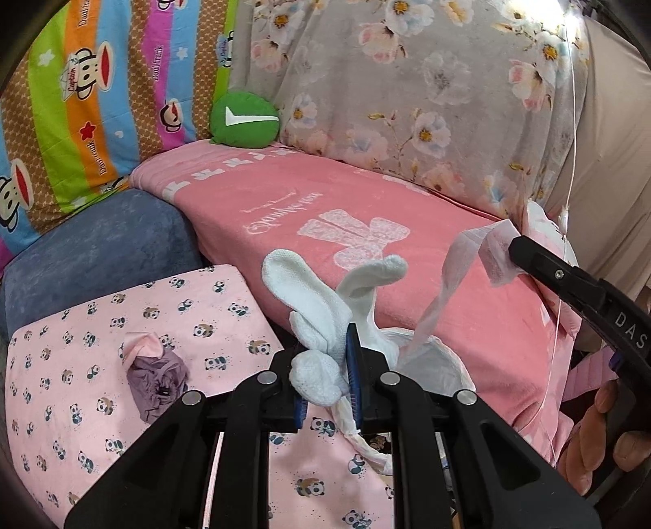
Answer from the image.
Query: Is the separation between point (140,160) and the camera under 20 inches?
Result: No
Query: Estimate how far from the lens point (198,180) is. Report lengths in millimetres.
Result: 694
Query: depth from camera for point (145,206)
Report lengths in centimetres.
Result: 64.0
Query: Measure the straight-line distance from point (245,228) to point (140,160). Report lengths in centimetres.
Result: 69.7
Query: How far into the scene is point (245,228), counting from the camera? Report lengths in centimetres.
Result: 54.4
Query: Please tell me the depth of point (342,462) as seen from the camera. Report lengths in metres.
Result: 0.252
